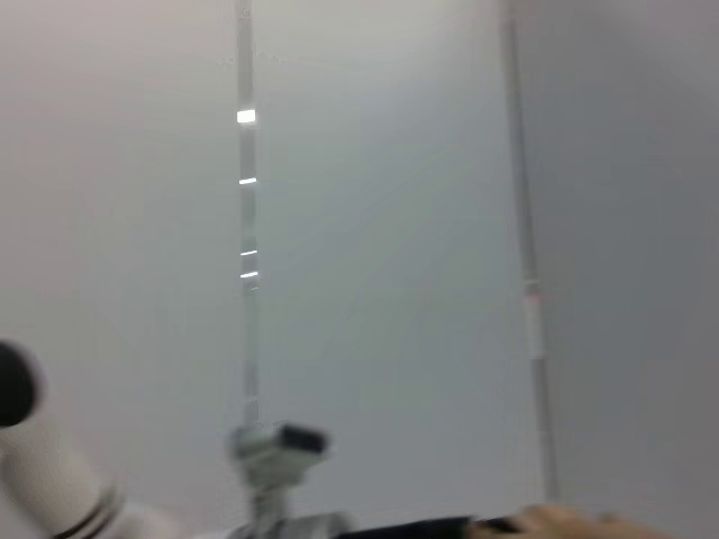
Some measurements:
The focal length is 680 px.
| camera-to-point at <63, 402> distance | 81.7 centimeters. |
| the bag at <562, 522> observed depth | 40.8 centimeters. |
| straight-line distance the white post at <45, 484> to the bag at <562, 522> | 36.1 centimeters. |
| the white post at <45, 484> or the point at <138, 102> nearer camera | The white post at <45, 484>. |
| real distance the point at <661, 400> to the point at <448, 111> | 49.5 centimeters. |
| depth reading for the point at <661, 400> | 74.0 centimeters. |
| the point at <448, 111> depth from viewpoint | 99.8 centimeters. |
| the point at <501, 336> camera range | 96.0 centimeters. |
